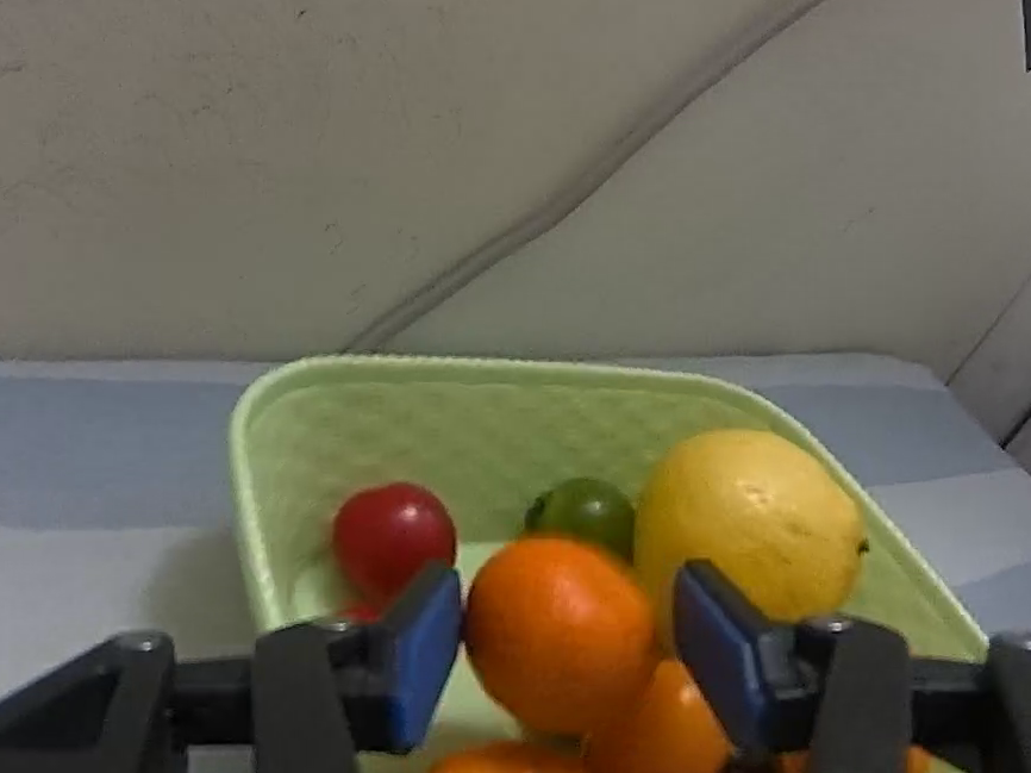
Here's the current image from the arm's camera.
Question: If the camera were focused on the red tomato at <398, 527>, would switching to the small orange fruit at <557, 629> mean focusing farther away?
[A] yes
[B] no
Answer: [B] no

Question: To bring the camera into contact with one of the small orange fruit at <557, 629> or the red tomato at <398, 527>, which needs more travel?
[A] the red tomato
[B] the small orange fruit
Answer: [A] the red tomato

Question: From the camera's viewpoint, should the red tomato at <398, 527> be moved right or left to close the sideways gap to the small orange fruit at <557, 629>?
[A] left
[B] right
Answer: [B] right

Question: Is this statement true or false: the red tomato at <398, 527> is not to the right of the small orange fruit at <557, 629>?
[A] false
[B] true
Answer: [B] true

